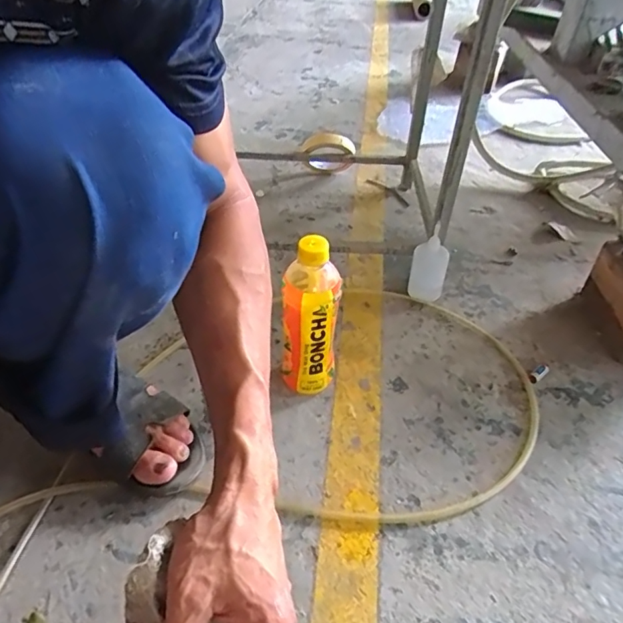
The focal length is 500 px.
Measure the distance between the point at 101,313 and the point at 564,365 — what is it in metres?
0.596

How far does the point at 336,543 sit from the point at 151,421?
0.226 metres

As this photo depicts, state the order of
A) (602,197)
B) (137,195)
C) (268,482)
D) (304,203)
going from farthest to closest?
(304,203) > (602,197) > (268,482) > (137,195)

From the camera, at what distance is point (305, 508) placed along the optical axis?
51.2cm

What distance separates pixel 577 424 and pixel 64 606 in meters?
0.563

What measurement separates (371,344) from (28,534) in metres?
0.437

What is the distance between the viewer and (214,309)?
1.242 feet

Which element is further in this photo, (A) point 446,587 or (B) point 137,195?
(A) point 446,587

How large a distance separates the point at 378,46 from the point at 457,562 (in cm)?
154.5

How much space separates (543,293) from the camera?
0.754m

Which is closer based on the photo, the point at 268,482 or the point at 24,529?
the point at 268,482

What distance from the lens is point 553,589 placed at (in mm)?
459

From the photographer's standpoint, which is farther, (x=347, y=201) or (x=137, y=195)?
(x=347, y=201)

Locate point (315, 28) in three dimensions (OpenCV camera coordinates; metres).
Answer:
(0.012, -0.960, 1.706)

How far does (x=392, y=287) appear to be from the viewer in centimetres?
77.1

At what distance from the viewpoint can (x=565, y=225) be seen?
878 mm

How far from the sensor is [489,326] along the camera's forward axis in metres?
0.707

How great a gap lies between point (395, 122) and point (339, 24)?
0.805 m

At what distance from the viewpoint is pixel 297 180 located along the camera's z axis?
1012 millimetres

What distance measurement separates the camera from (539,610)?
44.6cm

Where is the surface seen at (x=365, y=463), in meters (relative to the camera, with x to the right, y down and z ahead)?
(0.059, 0.166, 0.547)

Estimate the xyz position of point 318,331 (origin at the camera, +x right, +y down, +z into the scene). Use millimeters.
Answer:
(8, 22, 542)

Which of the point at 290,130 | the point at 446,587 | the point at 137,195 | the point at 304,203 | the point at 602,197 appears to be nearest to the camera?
the point at 137,195
